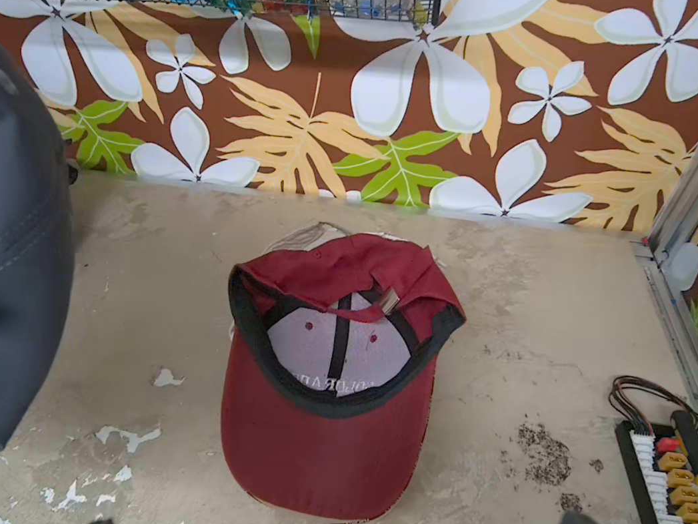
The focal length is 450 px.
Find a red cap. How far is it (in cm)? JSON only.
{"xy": [349, 314], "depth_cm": 43.0}
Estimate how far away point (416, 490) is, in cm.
40.2
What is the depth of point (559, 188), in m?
0.65
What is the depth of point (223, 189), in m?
0.72
